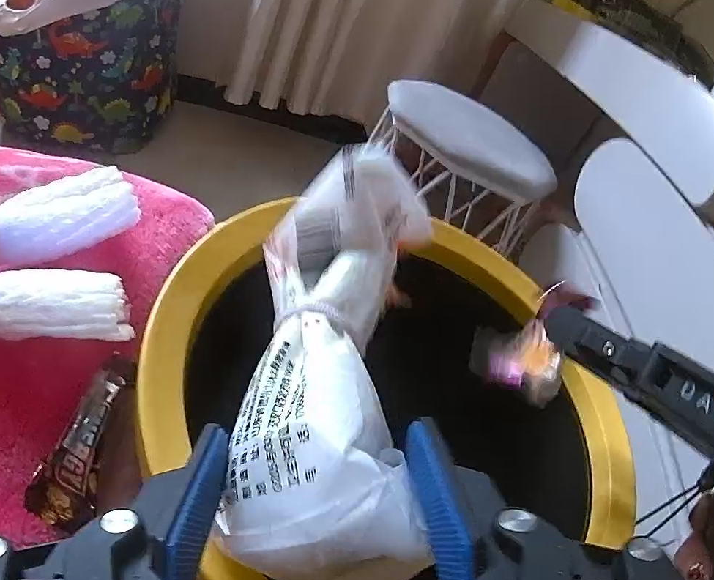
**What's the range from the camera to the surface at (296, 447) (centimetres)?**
Maybe 10.6 cm.

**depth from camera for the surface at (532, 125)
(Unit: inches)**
It's 50.9 in away.

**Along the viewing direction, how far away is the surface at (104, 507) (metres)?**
Roughly 0.138 m from the viewpoint.

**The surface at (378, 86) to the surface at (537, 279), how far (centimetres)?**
It's about 78.2 cm.

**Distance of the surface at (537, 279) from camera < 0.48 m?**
no

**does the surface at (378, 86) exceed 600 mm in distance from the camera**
yes

